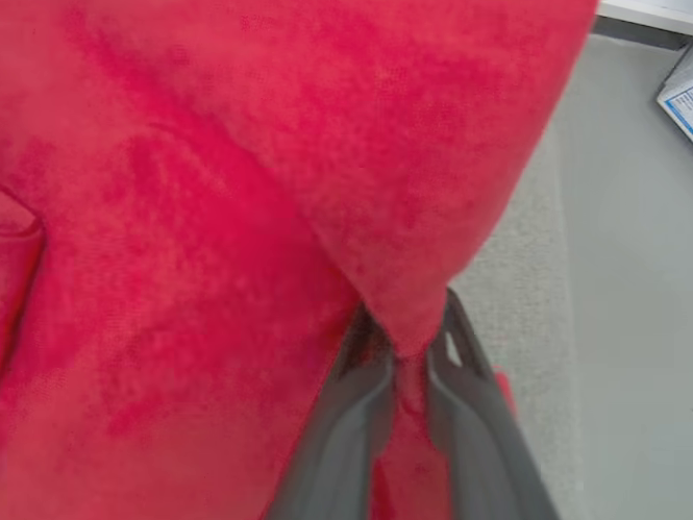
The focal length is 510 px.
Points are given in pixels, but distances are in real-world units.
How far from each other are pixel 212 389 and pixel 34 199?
0.232ft

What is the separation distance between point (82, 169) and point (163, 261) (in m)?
0.032

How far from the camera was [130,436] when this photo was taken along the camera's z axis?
0.480 feet

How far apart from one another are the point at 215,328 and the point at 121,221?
0.038m

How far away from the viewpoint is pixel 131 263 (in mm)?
143

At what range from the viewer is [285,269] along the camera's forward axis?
5.40 inches

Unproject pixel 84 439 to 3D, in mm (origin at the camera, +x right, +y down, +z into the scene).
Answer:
(-72, 49, 146)

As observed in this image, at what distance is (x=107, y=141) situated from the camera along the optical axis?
140 millimetres

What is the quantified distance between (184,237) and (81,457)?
0.068 m

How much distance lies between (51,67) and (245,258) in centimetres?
6.9

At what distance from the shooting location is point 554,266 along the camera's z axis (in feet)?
0.734

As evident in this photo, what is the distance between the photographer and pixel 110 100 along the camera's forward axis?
137 mm

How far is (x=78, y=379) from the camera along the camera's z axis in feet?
0.478

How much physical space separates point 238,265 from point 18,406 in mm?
73

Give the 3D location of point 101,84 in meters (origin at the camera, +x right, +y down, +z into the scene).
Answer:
(-0.062, -0.044, 0.136)

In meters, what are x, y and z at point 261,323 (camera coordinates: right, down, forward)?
(-0.023, 0.017, 0.139)

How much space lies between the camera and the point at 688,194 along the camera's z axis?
2.471 feet

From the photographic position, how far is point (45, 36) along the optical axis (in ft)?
0.448
